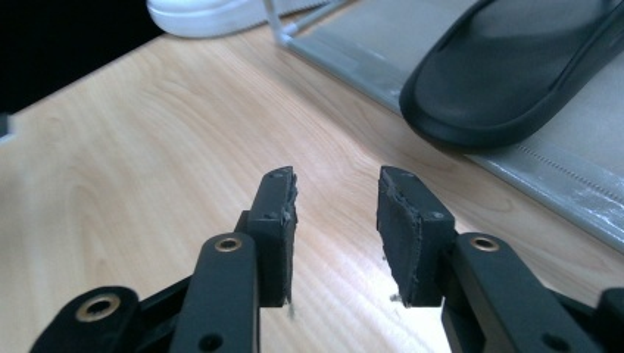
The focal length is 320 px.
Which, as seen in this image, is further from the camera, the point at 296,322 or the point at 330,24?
the point at 330,24

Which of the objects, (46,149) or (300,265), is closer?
(300,265)

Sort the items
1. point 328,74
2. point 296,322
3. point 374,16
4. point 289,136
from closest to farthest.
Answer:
point 296,322, point 289,136, point 328,74, point 374,16

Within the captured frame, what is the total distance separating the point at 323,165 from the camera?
9.27 inches

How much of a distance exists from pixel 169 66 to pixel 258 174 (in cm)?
20.4

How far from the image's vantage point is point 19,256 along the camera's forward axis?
0.779 ft

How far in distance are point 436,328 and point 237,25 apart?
35.6cm

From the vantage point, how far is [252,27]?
37.4cm

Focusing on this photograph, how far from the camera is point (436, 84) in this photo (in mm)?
210

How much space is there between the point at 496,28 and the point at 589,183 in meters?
0.123

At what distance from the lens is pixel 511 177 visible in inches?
7.73

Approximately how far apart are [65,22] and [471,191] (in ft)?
1.592

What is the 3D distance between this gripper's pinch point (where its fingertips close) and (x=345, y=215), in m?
0.098

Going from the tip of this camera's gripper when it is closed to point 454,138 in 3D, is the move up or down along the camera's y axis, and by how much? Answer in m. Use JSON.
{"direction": "up", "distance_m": 0.029}

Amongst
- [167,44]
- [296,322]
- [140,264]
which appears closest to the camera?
[296,322]

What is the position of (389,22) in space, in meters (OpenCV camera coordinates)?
(0.079, -0.155, 0.321)

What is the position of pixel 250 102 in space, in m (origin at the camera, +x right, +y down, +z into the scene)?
(-0.055, -0.068, 0.294)

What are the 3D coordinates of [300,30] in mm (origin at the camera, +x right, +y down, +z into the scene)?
(-11, -156, 341)

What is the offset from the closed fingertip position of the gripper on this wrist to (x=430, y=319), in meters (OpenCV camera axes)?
(0.053, 0.067, 0.051)

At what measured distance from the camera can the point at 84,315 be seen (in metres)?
0.054

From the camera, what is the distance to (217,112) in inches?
11.55

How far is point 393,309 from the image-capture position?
170 millimetres

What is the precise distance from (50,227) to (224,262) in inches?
10.33

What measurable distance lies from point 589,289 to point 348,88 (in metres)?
0.209

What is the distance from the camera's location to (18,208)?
26.8 cm

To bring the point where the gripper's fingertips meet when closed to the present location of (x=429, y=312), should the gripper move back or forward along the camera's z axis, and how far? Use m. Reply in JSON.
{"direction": "forward", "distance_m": 0.054}

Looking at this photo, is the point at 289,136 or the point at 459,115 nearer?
the point at 459,115
